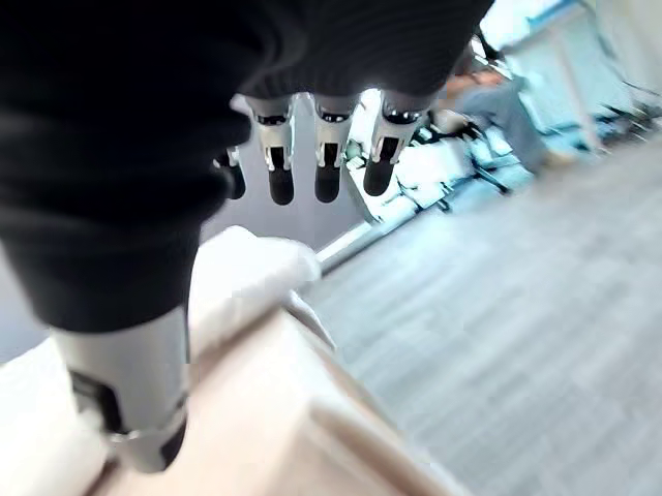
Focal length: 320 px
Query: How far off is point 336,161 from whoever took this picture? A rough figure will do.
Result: 7 inches
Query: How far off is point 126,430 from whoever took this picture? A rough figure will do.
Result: 3 inches
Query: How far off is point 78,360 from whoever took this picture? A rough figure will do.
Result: 3 inches
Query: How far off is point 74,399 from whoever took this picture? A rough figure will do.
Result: 3 inches
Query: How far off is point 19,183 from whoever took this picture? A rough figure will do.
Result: 2 inches
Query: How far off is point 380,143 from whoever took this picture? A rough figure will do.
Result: 6 inches
